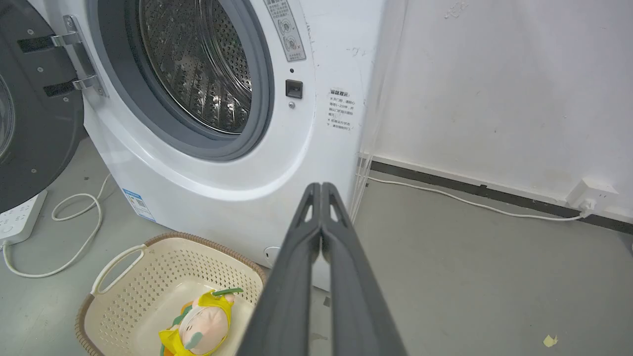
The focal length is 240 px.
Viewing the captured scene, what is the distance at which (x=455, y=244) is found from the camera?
71.1 cm

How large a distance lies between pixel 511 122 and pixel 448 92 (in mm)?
205

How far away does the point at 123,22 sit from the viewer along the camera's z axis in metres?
0.408

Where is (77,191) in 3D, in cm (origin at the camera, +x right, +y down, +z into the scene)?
(-84.7, 5.5, 83.7)

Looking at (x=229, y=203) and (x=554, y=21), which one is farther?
(x=554, y=21)

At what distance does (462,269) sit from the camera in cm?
65.1

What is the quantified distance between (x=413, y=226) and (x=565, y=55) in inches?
23.06

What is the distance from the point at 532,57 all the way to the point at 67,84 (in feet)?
3.358

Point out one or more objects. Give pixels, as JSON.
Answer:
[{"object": "white power strip", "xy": [17, 218]}, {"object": "socket", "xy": [591, 195]}]

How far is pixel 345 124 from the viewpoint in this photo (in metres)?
0.296

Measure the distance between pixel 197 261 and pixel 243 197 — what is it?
0.754 feet

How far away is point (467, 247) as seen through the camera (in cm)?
70.4

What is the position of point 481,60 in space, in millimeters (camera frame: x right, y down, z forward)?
(450, -311, 638)

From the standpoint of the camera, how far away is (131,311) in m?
0.497

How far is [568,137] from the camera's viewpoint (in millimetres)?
665

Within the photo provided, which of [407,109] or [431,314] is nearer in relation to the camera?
[431,314]

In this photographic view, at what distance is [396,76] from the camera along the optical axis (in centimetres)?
73.9

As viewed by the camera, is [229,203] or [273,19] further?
[229,203]
